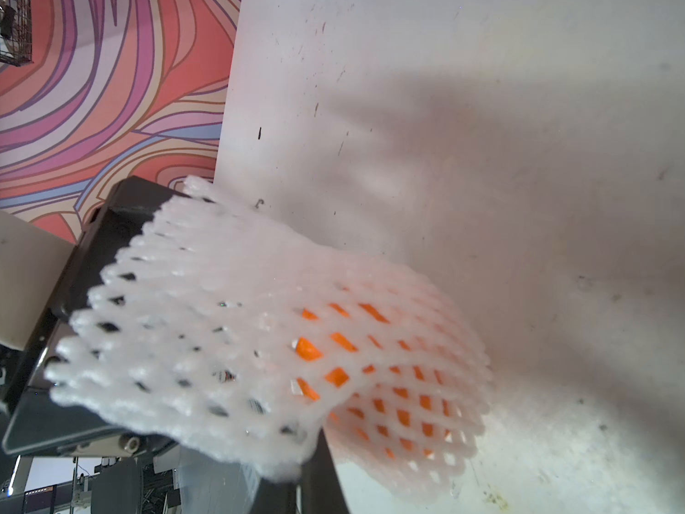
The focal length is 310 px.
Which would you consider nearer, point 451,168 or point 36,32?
point 451,168

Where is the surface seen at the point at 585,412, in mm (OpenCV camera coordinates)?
(80, 48, 116)

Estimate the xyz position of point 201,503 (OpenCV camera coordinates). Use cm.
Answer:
(-23.2, 37.7, 48.5)

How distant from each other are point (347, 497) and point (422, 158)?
8.02 inches

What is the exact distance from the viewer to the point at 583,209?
11.7 centimetres

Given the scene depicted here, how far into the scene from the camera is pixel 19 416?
0.10 m

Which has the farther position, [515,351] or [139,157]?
[139,157]

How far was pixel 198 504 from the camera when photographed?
50.4cm

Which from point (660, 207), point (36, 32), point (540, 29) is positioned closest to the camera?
point (660, 207)

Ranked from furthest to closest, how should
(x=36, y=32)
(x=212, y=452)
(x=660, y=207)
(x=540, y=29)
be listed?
(x=36, y=32)
(x=540, y=29)
(x=660, y=207)
(x=212, y=452)

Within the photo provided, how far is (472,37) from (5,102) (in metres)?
0.65

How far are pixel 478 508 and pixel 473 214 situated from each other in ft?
0.39

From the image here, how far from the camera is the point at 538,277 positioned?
12.7 centimetres

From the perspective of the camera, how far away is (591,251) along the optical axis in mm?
115

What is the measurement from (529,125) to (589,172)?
2.8cm

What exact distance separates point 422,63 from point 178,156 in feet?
1.76

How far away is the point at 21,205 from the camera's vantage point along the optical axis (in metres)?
0.46

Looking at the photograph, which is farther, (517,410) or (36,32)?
(36,32)

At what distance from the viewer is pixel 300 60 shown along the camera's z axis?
11.44 inches

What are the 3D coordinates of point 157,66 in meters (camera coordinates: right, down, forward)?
(-0.321, -0.308, 0.489)

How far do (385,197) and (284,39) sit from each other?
0.24 meters

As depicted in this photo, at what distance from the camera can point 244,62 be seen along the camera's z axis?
1.414 ft

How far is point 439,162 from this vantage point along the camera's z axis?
163mm
